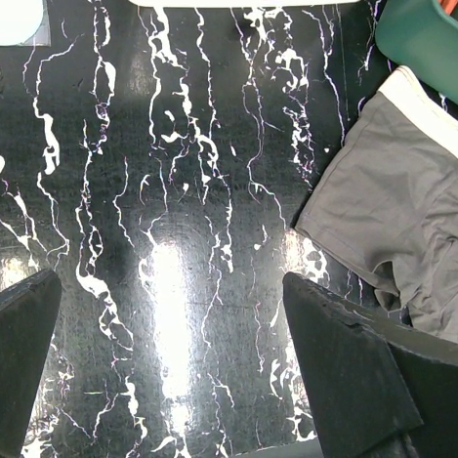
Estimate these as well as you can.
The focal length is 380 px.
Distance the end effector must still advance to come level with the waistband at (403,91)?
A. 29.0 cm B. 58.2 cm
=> A. 29.0 cm
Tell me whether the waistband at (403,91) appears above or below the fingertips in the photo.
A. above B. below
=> A. above
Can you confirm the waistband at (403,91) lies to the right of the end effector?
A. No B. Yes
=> B. Yes
